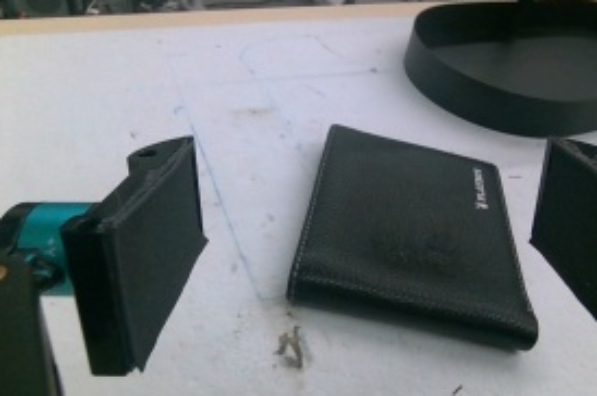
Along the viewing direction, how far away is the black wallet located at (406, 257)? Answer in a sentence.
The image puts the black wallet located at (406, 257) at a depth of 196mm.
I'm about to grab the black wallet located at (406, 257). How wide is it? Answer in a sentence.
From the image, the width of the black wallet located at (406, 257) is estimated at 93mm.
